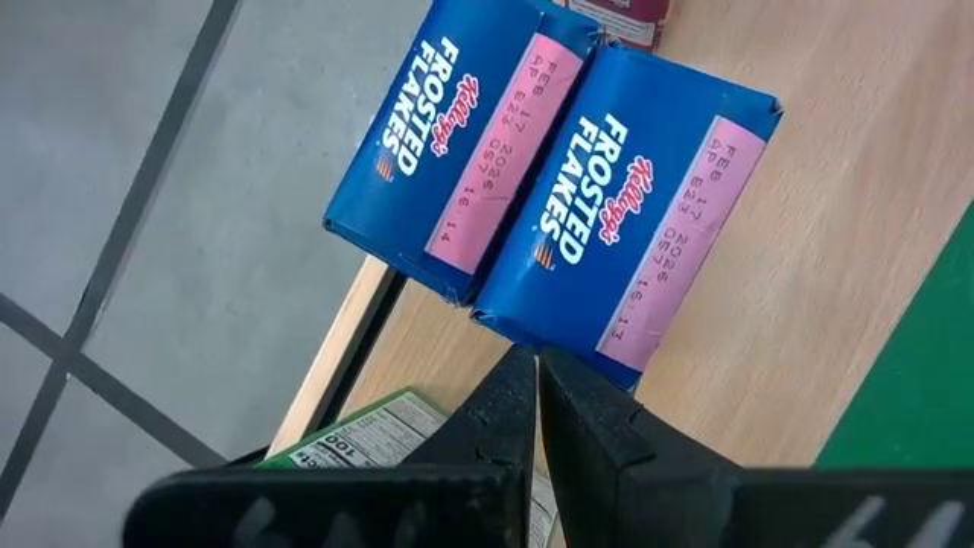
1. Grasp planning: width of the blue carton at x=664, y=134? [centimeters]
Around 3.8 cm across.
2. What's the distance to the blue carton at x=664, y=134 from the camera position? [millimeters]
99 mm.
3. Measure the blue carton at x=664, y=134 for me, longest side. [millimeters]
I'd guess 62 mm.
